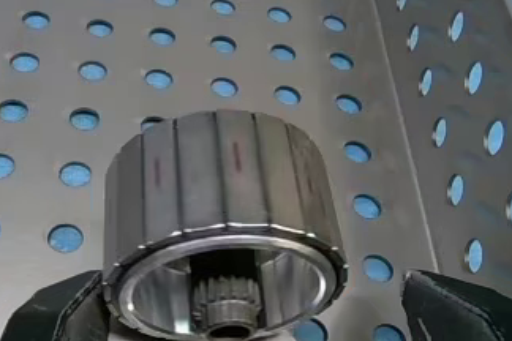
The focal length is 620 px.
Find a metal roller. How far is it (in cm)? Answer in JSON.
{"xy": [225, 254], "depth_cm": 9.6}
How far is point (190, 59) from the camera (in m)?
0.146
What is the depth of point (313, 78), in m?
0.149
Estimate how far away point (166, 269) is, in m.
0.101
